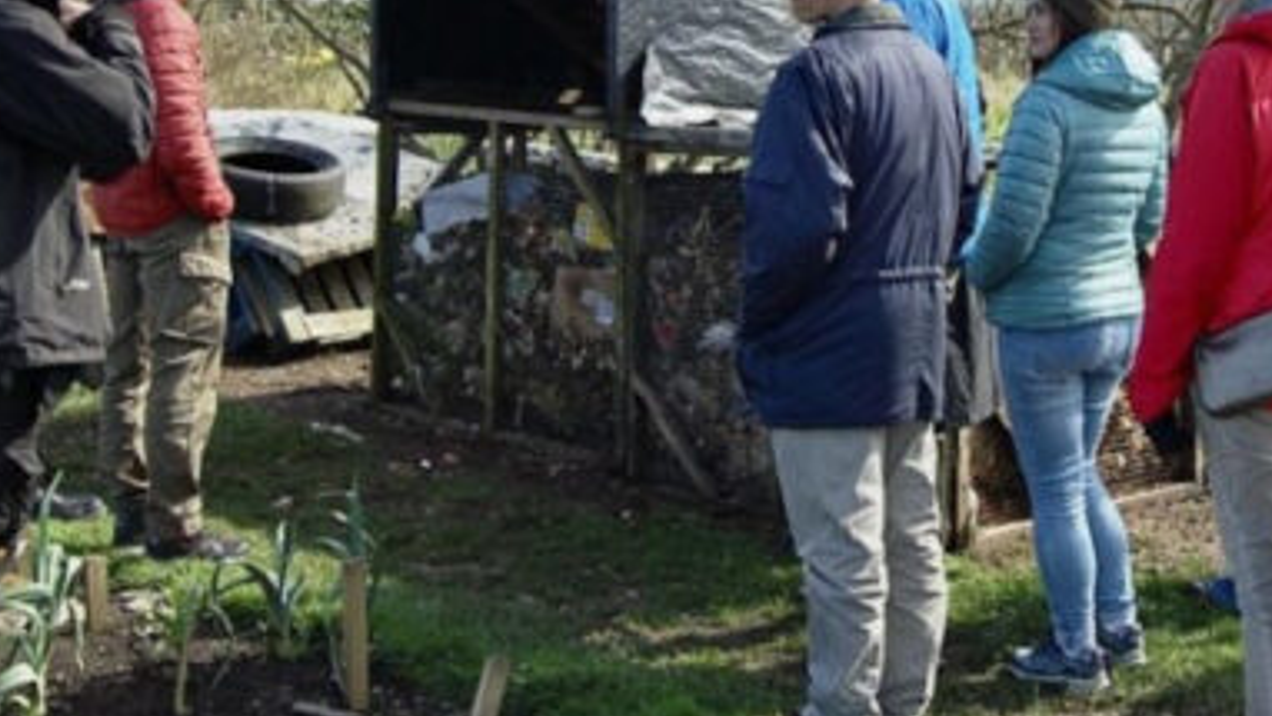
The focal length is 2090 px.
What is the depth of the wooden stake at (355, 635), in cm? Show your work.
Endpoints: (353, 558), (356, 712)
Actual span ~ 33.9 cm
Span in the image = sqrt((356 - 353)**2 + (712 - 558)**2) = 154 px
Depth = focal length * actual span / span in the image = 2090 * 33.9 / 154 = 460.1 cm
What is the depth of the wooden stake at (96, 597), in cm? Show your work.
Endpoints: (94, 554), (98, 632)
Actual span ~ 19.0 cm
Span in the image = sqrt((98 - 94)**2 + (632 - 554)**2) = 78 px
Depth = focal length * actual span / span in the image = 2090 * 19.0 / 78 = 509.1 cm
